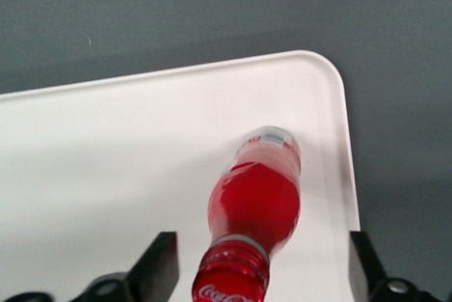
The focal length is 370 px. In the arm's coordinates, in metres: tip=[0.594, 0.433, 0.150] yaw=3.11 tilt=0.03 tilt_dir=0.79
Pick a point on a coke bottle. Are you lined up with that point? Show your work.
Coke bottle: pixel (253, 212)
Where the gripper would land: (258, 244)
Offset right in the image ≈ -0.004 m
Offset up in the image ≈ 0.006 m
Image right, in the arm's axes = (cos(yaw), sin(yaw)) = (cos(3.11), sin(3.11)) = (-1.000, 0.032)
Image up, in the arm's axes = (-sin(yaw), cos(yaw)) = (-0.032, -1.000)
Move = offset right · image right + offset up · image up = -0.004 · (-1.000, 0.032) + 0.006 · (-0.032, -1.000) = (0.004, -0.006) m
Goal = tip + move = (0.594, 0.433) + (0.004, -0.006) = (0.598, 0.427) m
Distance to move = √(0.004² + (-0.006)²) = 0.007 m
Lined up (within 0.02 m)? 0.007 < 0.02, so yes
